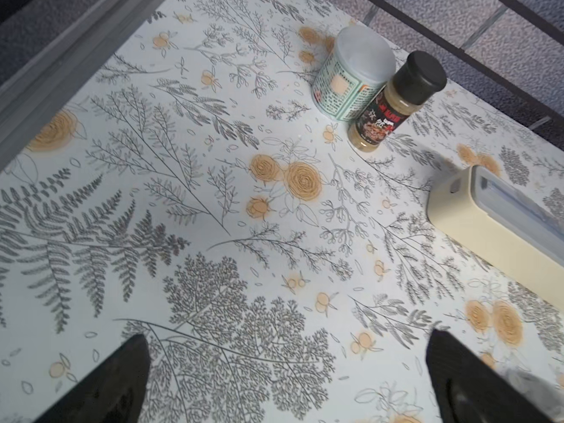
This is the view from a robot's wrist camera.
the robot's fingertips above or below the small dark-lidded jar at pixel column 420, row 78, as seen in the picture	below
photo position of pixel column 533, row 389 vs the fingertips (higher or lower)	lower
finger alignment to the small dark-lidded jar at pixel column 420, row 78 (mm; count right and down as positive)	(112, -52)
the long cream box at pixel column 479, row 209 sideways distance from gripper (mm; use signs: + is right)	184
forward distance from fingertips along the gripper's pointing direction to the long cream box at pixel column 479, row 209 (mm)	171
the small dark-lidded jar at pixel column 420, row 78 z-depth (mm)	241
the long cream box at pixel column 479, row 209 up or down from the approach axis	down
